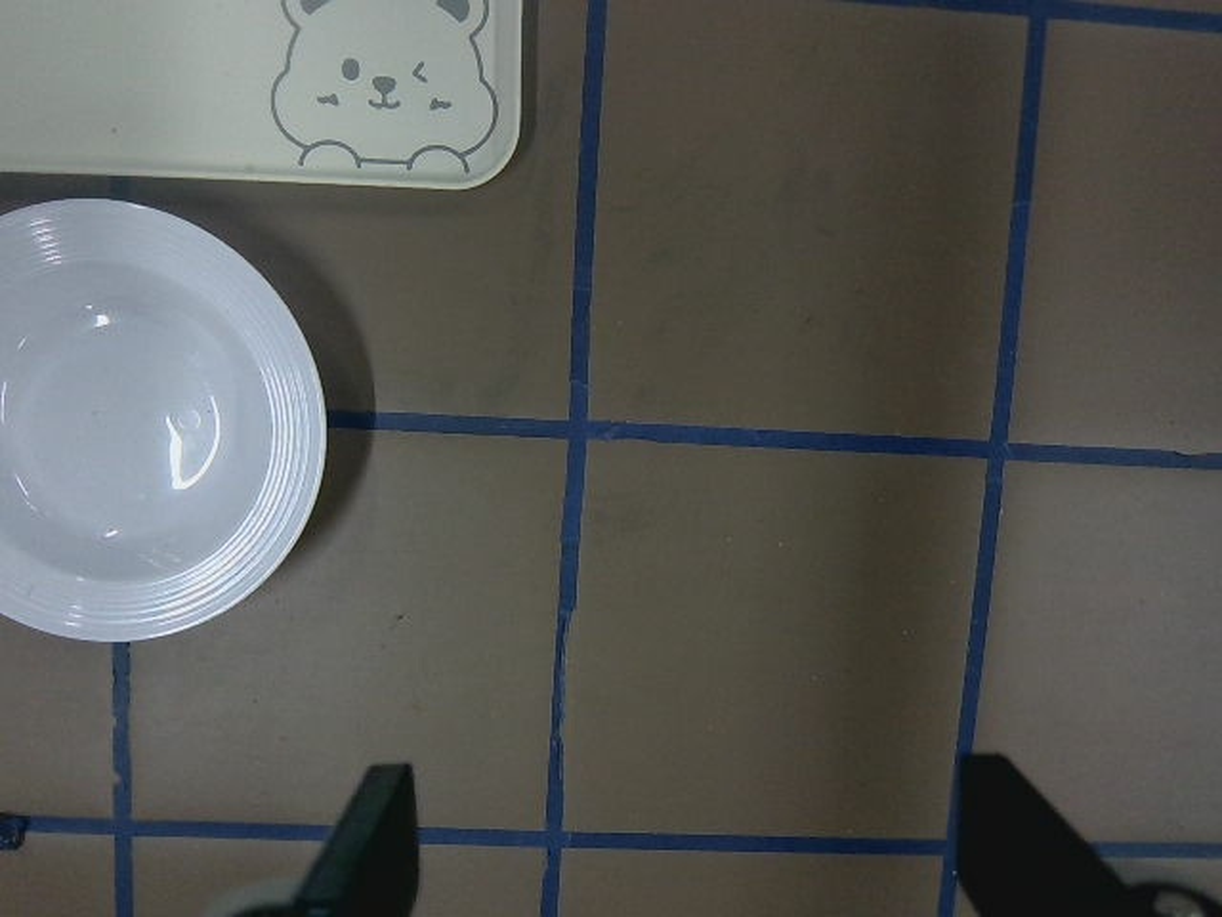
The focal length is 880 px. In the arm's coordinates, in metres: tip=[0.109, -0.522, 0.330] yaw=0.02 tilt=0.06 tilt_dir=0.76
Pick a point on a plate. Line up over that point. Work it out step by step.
Plate: pixel (144, 419)
Going straight down, the gripper lands at: (614, 529)
Gap right in the image: about -0.251 m
Gap up in the image: about 0.065 m
Image right, in the arm's axes = (cos(yaw), sin(yaw)) = (cos(0.02), sin(0.02)) = (1.000, 0.020)
Image up, in the arm's axes = (-sin(yaw), cos(yaw)) = (-0.020, 1.000)
Move = gap right * image right + gap up * image up = -0.251 * (1.000, 0.020) + 0.065 * (-0.020, 1.000) = (-0.252, 0.060) m
Goal = tip + move = (0.109, -0.522) + (-0.252, 0.060) = (-0.143, -0.462) m
Distance to move = sqrt((-0.252)^2 + 0.060^2) = 0.259 m
Already lined up (within 0.02 m)? 0.259 >= 0.02, so no
